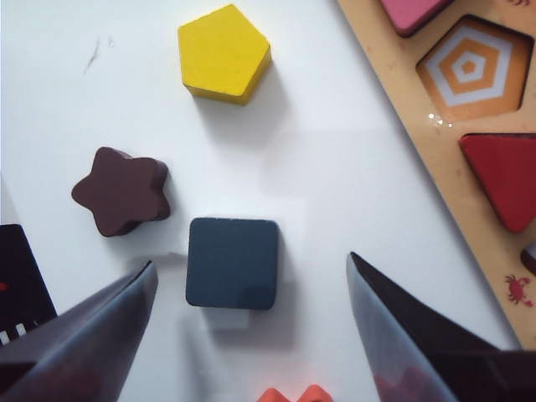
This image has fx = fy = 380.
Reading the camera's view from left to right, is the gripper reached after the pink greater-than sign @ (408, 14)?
no
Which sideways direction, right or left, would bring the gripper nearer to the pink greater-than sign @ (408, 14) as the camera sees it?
right
